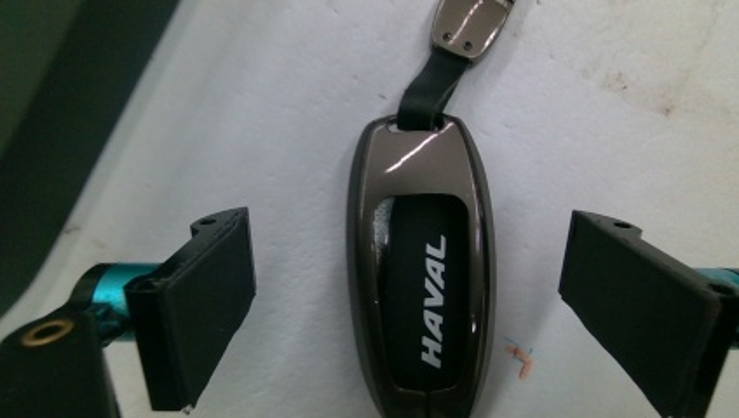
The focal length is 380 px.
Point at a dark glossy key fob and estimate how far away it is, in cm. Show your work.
Position in the image: (422, 248)
Edges: (349, 266), (494, 266)
Span in pixels = 494 − 349 = 145 px
Real span ≈ 3.9 cm
Depth = focal length × real span / span in pixels = 380 × 3.9 / 145 = 10.2 cm
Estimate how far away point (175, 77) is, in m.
0.122
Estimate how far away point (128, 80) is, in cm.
11.9
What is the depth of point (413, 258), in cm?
10.9
